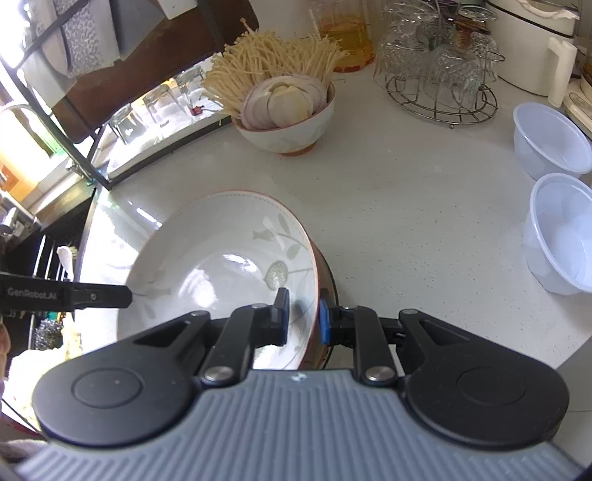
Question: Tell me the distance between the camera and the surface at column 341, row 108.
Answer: About 34.8cm.

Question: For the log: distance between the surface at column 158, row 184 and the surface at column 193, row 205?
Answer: It's about 20.6cm.

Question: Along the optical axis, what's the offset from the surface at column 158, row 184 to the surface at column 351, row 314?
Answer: About -26.2cm.

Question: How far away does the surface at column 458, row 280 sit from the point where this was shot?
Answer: Depth: 19.6cm.

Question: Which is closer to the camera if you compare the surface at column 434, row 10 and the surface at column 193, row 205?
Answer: The surface at column 193, row 205, I think.

